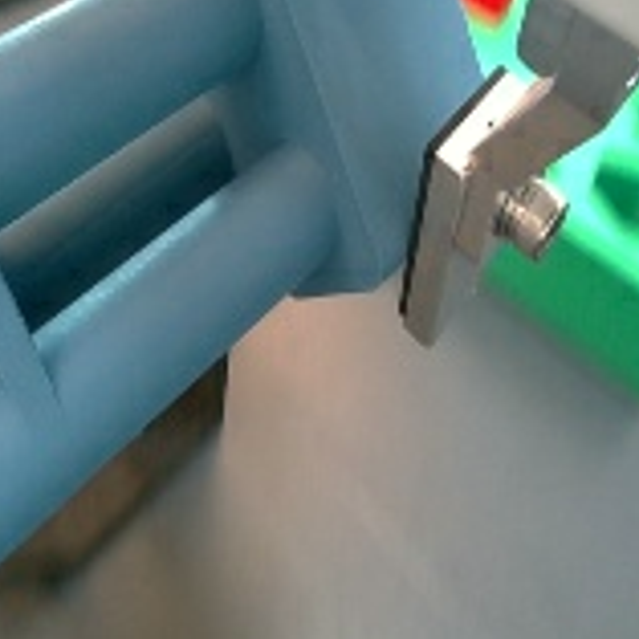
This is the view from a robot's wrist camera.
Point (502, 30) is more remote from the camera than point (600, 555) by 121 millimetres.
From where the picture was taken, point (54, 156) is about 97 millimetres away.
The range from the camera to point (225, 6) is 114 millimetres.
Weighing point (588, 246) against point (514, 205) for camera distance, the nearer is point (514, 205).
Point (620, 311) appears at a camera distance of 317 millimetres.
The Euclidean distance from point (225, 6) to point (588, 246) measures 248 millimetres.
